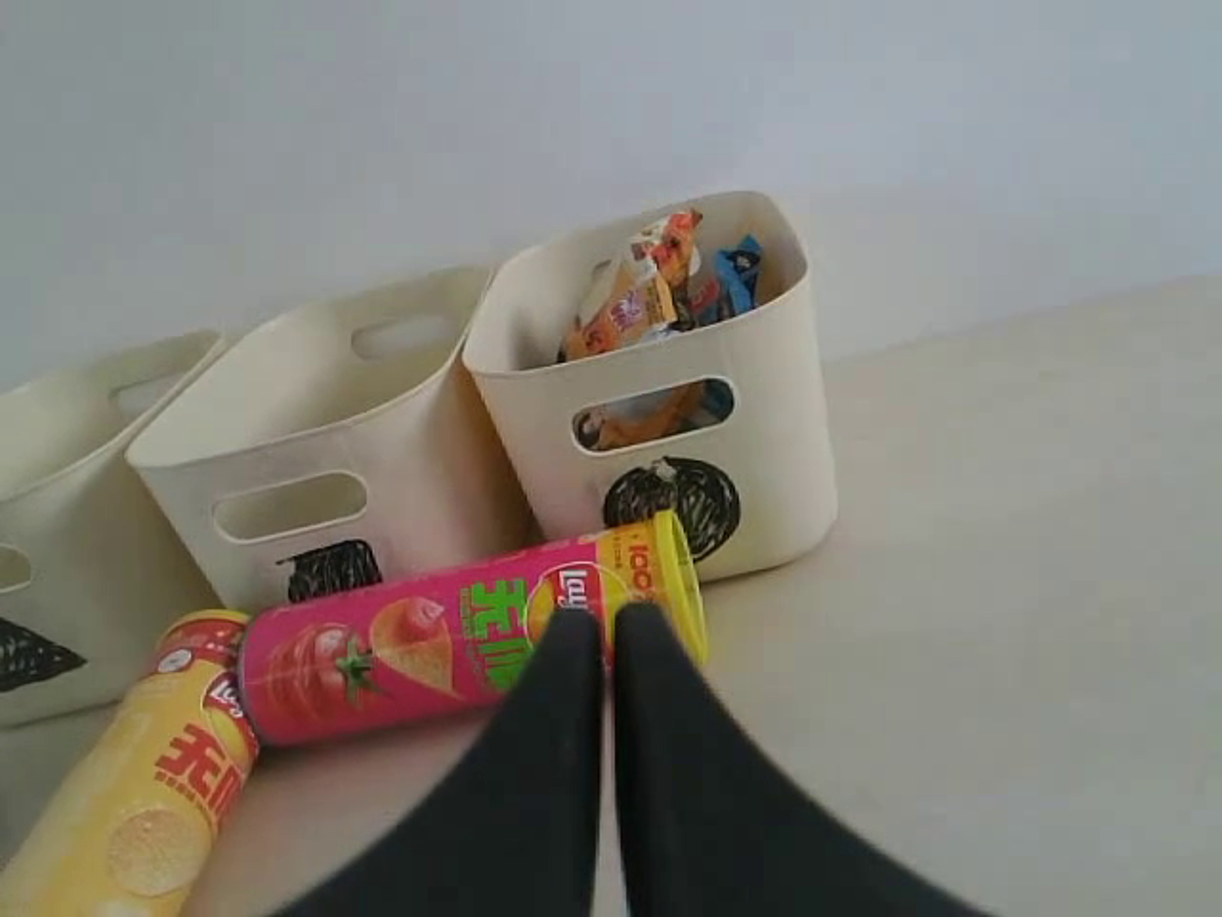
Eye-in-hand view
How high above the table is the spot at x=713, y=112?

Around 19.0 cm.

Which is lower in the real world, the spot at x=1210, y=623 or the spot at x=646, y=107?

The spot at x=1210, y=623.

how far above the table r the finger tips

Around 21.8 cm.

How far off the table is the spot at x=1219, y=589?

Around 0.0 cm.

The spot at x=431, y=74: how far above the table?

Around 26.0 cm.

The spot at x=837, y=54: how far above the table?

Around 20.3 cm.

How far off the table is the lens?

Around 29.7 cm.

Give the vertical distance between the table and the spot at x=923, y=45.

Around 19.4 cm.

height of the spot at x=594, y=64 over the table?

Around 23.8 cm.

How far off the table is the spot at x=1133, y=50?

Around 15.8 cm.

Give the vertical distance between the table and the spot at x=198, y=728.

Around 5.6 cm.

